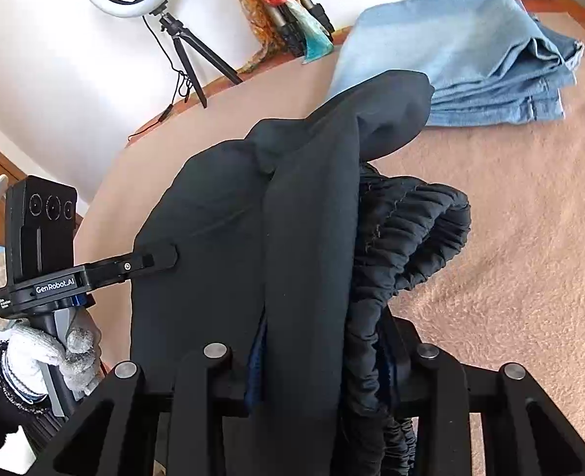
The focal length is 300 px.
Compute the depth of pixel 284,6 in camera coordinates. 347 mm
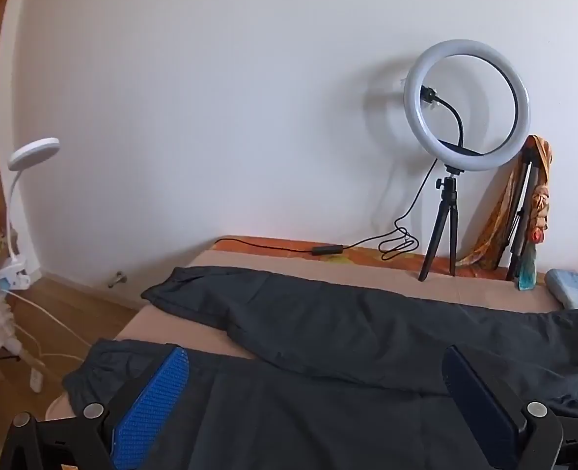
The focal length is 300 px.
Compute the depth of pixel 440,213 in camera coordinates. 525 mm
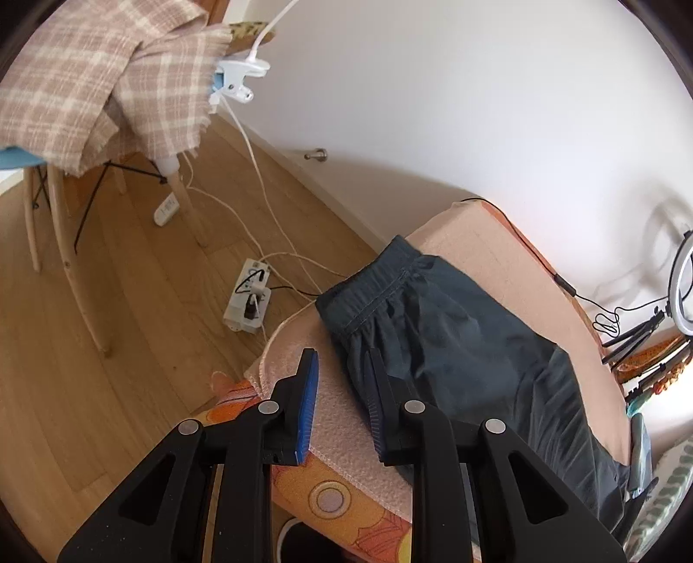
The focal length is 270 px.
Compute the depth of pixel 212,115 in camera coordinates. 930 mm
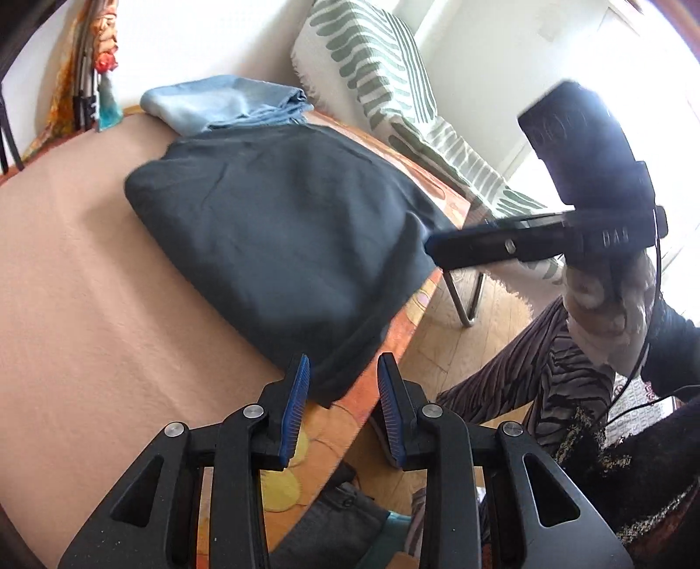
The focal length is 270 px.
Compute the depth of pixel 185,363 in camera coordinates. 151 mm
